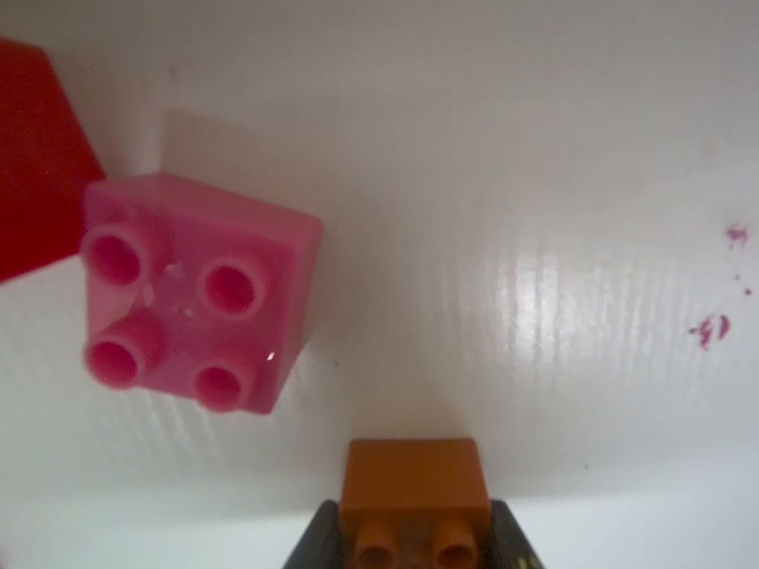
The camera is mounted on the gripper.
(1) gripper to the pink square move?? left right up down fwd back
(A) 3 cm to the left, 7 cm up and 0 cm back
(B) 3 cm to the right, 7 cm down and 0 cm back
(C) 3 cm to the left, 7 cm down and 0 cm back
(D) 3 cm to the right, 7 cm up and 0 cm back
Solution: A
